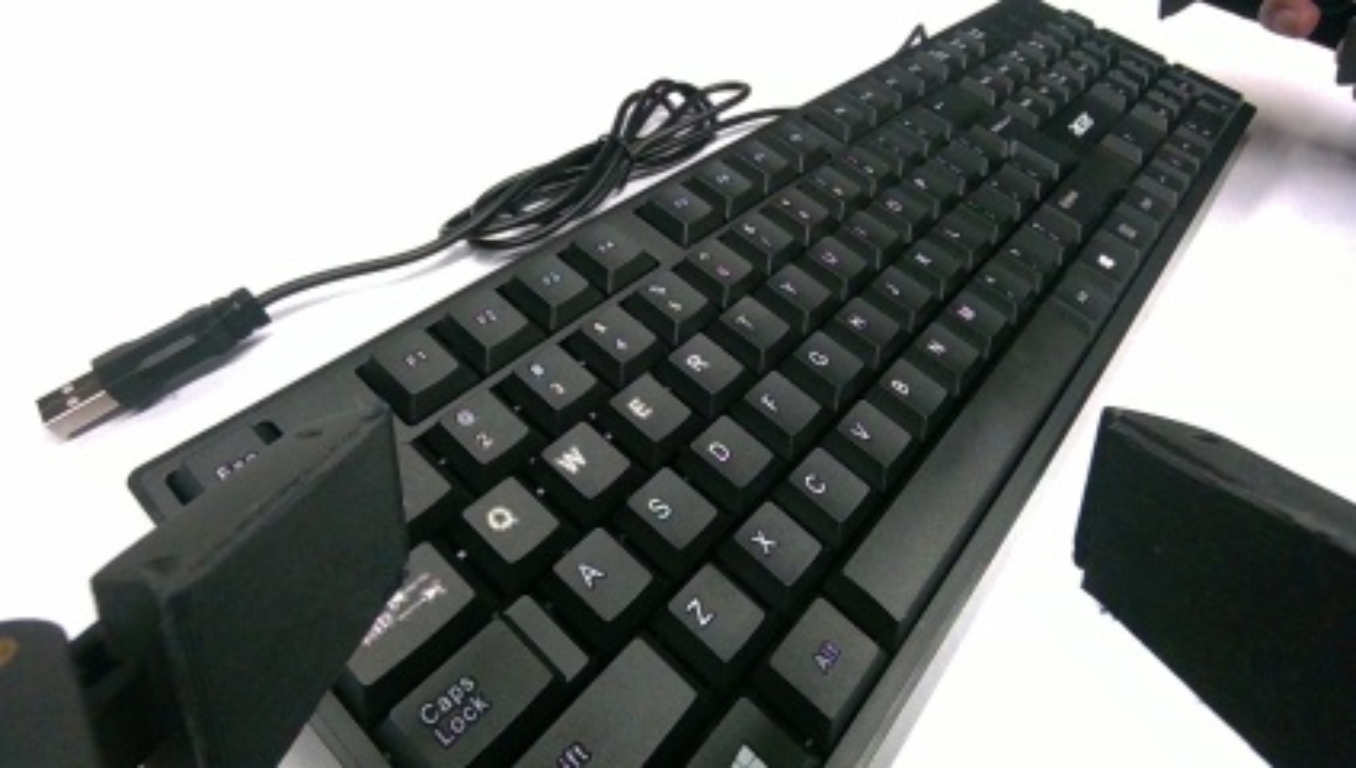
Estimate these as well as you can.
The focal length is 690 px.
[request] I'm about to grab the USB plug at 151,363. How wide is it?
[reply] ~0.012 m.
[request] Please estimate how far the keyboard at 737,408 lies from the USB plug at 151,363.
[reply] ~0.128 m.
